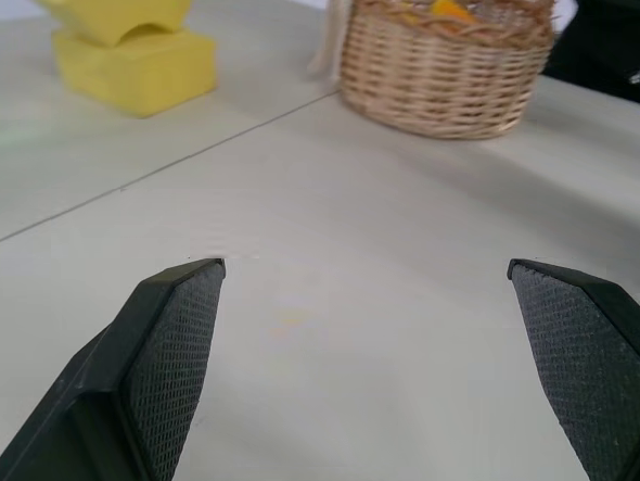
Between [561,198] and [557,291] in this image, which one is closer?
[557,291]

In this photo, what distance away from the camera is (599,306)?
0.231ft

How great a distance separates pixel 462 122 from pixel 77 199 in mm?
309

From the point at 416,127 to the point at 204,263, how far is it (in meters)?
0.327

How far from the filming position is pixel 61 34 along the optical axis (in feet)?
1.163

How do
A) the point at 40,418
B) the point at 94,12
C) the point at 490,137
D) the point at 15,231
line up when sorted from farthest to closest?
1. the point at 490,137
2. the point at 94,12
3. the point at 15,231
4. the point at 40,418

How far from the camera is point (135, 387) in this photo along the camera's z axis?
0.062 metres

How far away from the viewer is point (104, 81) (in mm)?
359

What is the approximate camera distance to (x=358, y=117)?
406mm

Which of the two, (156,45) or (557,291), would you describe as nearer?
(557,291)

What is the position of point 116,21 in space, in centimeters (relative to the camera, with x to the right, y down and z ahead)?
(-15.8, -17.1, 33.4)

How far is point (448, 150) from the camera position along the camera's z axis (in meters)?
0.376

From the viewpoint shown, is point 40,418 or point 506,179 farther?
point 506,179

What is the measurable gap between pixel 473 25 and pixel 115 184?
0.289 metres

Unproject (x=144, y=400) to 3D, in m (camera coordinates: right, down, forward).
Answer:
(-0.026, 0.024, 0.064)

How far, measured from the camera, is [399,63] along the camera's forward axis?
0.359m

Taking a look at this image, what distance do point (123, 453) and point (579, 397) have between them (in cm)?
7.6

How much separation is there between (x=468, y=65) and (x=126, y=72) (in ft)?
0.905

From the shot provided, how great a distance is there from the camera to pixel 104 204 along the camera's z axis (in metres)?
0.265

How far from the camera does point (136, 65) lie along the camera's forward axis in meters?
0.337

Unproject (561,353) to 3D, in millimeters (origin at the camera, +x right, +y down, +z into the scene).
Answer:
(47, 22, 81)

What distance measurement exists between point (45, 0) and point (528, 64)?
391mm

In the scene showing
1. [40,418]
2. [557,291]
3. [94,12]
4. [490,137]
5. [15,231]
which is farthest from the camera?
[490,137]
